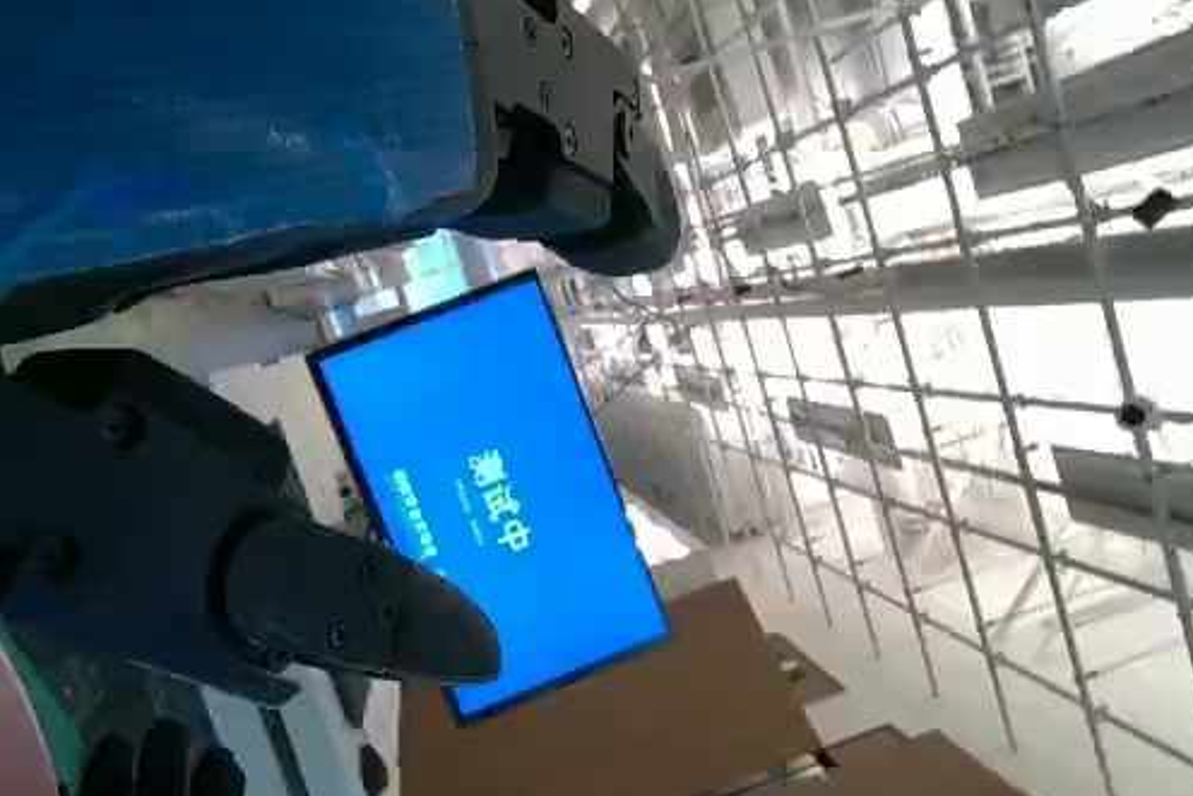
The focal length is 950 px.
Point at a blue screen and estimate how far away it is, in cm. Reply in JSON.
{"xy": [487, 491], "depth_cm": 142.4}
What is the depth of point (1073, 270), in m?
2.96
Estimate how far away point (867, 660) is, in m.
4.74
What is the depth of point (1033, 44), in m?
2.89
